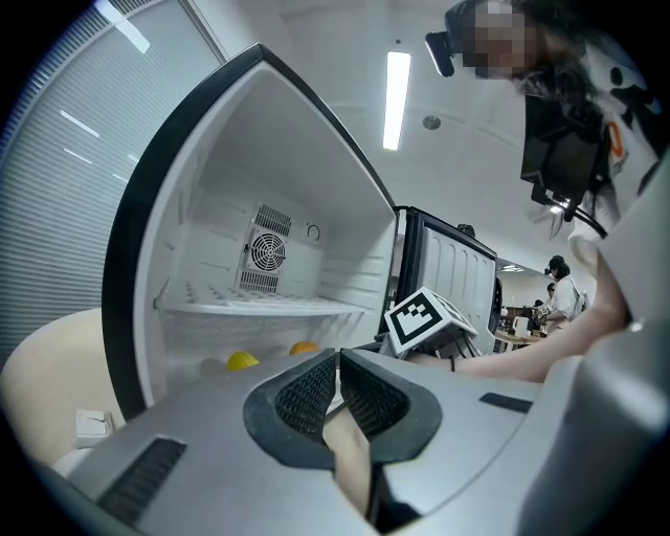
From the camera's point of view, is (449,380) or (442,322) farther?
(442,322)

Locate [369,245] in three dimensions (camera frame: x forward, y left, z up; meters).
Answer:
(0.382, -0.078, 0.059)

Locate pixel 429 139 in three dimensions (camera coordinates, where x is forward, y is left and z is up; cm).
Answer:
(190.6, -148.7, 209.5)

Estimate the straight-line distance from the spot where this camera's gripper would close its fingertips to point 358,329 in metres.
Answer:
0.265

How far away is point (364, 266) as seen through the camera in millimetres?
379

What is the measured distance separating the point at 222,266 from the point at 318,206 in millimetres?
249

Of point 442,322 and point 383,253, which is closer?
point 442,322

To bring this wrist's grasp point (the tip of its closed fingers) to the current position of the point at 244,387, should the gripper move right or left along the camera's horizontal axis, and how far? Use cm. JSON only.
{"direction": "left", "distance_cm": 5.0}

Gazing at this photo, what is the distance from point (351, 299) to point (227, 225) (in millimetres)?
314

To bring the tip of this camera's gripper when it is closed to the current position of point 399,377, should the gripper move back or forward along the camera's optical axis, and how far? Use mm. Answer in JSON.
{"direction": "back", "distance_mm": 45}

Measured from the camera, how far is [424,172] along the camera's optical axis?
2.533m

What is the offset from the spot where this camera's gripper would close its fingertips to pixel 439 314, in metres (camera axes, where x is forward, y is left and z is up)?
(0.025, -0.090, 0.009)

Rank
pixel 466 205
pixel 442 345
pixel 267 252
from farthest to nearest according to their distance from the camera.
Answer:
pixel 466 205
pixel 267 252
pixel 442 345

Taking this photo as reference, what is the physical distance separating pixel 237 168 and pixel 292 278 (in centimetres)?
27.1

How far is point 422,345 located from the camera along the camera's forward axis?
14.7 centimetres

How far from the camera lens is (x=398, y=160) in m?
2.536

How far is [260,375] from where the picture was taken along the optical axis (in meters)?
0.067

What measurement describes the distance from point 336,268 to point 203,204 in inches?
13.06

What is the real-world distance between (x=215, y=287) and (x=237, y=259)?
0.227ft

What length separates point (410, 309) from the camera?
16.6 centimetres

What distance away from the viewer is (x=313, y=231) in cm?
43.0

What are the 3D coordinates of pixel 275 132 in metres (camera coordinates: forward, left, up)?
(0.162, 0.081, 0.181)

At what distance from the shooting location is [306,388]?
0.236 ft

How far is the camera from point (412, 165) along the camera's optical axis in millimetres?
2526

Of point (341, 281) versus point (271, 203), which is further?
point (341, 281)

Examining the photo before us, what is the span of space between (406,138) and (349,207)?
283.9 centimetres

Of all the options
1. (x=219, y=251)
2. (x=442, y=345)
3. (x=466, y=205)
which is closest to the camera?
(x=442, y=345)
